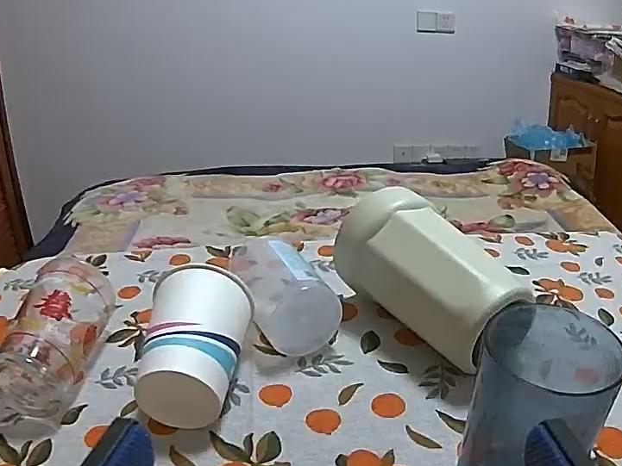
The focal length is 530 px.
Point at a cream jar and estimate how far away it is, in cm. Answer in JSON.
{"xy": [430, 277], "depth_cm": 33.2}
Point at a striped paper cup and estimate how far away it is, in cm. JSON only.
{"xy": [193, 343], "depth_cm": 28.4}
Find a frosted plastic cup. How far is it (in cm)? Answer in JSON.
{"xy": [292, 295], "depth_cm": 34.0}
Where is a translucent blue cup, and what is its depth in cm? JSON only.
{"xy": [534, 408], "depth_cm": 19.4}
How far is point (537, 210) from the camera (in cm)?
127.9
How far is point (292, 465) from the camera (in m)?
0.28
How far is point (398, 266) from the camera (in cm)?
34.7
